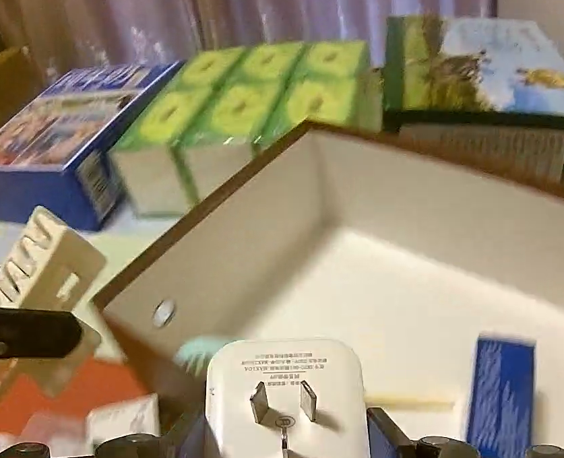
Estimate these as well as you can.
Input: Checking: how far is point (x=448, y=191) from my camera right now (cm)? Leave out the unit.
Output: 37.9
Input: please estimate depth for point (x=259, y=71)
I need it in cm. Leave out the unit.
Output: 58.9
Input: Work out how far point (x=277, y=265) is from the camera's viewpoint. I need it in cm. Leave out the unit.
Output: 44.9
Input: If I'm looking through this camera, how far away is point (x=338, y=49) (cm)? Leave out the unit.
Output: 61.1
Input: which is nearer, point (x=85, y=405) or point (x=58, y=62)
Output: point (x=85, y=405)
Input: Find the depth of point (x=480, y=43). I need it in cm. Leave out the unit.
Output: 50.2
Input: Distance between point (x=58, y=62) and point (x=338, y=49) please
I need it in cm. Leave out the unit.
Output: 152.0
